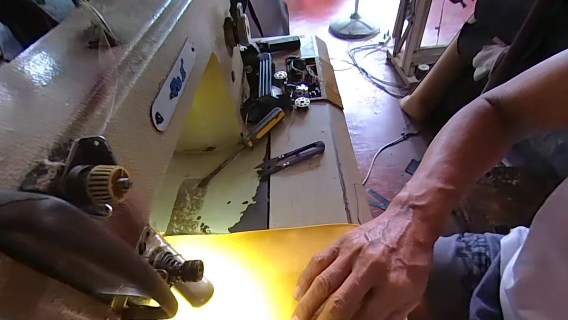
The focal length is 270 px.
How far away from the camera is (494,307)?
1.211ft

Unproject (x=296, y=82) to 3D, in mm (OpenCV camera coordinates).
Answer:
(23, -145, 514)

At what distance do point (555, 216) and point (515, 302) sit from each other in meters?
0.106

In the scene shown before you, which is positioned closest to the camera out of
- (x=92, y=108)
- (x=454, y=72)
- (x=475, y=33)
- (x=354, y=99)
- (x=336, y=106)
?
(x=92, y=108)

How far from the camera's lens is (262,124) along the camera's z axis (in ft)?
1.358

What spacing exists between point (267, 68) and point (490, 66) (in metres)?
0.782

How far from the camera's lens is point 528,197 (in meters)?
0.636

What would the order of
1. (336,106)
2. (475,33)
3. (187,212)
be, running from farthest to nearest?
(475,33), (336,106), (187,212)

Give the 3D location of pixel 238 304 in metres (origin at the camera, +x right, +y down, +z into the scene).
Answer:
(-0.044, 0.140, 0.266)

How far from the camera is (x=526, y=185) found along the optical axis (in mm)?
644

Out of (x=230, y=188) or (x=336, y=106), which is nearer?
(x=230, y=188)

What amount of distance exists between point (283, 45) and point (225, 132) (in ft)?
0.970

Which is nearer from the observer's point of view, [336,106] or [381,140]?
[336,106]

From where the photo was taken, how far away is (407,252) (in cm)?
23.9

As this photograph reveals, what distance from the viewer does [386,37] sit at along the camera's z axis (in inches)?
89.05

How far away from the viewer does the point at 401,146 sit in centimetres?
142.9

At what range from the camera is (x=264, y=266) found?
0.288 metres

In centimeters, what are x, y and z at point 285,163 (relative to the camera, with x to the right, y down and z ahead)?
(0.3, 0.5, 37.7)

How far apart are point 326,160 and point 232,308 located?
0.212 meters

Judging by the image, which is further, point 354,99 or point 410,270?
point 354,99

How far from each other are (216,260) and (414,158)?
129.7cm

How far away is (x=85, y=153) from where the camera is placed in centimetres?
11.4

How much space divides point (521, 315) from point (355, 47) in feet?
7.241
